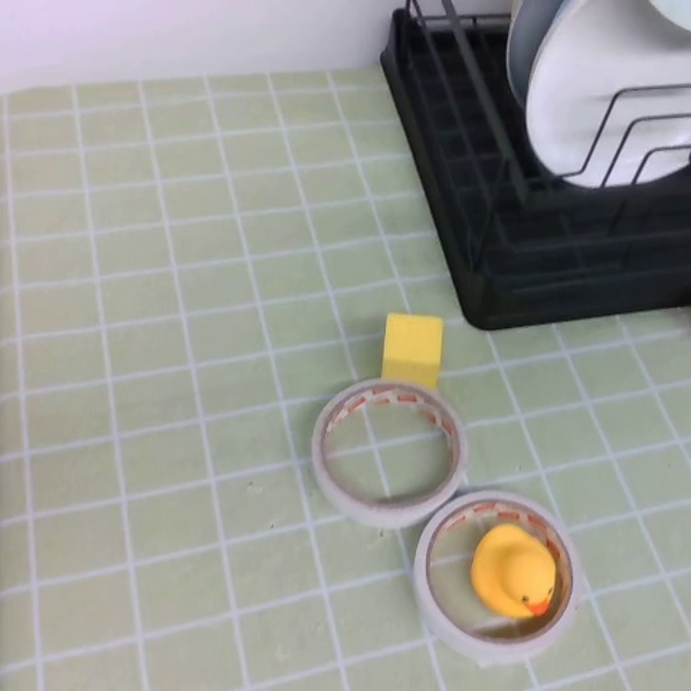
Quick check: the yellow duck wider than 0.02 metres?
yep
Of the two, the yellow duck and the plate at pixel 612,56, which one is farther back?
the plate
So how far is the yellow duck at pixel 513,575 from the plate at pixel 612,56? (Unit: metres)
approximately 0.353 metres
